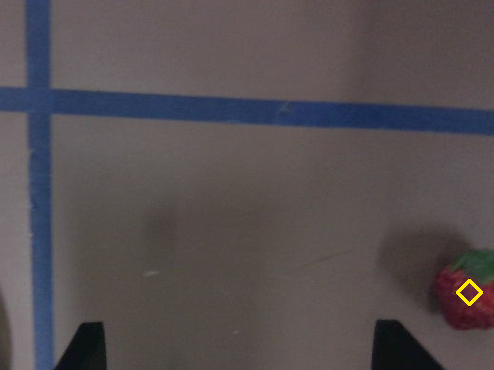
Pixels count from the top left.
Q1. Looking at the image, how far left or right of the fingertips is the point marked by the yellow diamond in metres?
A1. 0.093 m right

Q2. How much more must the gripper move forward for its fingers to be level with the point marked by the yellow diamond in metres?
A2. 0.023 m

